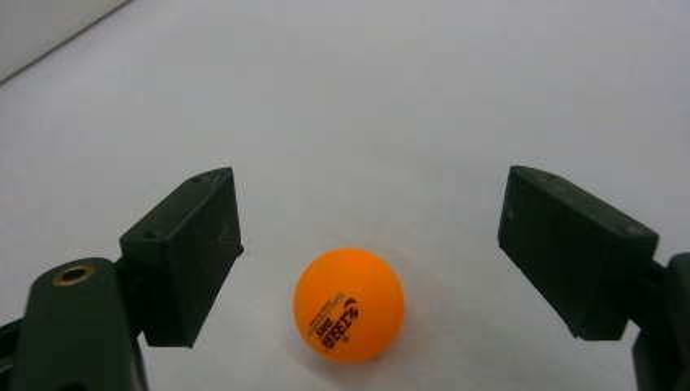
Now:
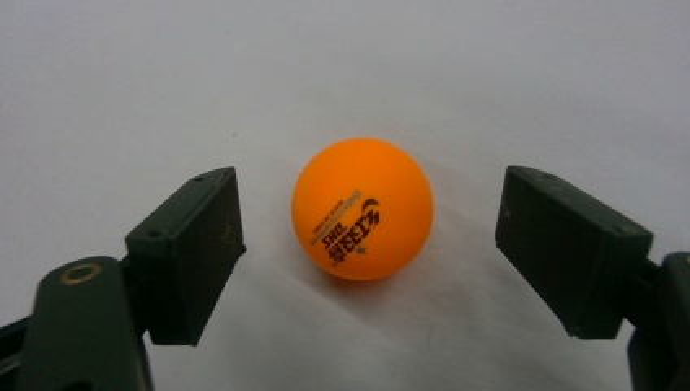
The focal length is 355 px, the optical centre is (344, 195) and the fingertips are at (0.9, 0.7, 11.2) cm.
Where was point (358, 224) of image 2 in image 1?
[342, 319]
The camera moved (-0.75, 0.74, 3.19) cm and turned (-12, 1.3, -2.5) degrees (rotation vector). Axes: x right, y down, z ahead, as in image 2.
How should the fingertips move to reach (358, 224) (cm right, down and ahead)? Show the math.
In image 1: (342, 319)
Lens distortion: small
Corrected for the turn = (342, 319) rotated by (12, -1.3, 2.5) degrees = (331, 240)
Disparity in x = 331 - 358 = -27 px
Pixels from centre = 331 - 344 = -13 px
Depth = (focal length · move right - pixels from centre · move ahead) / disparity = (355 · (-0.75) - (-13) · 3.19) / (-27) = (-266.25 - (-41.47)) / (-27) = -224.78 / (-27) = 8.3 cm
Right of the camera = (x - centre x) · depth / focal length = (358 - 344) · 8.3 / 355 = 0.3 cm
Down from the camera = (y - centre y) · depth / focal length = (224 - 195) · 8.3 / 355 = 0.7 cm
From the fingertips = (right, down, depth) - fingertips = (0.3, 0.7, 8.3) - (0.9, 0.7, 11.2) = (-0.6, 0.0, -2.9) cm
Is that point where the fingertips would close? maybe
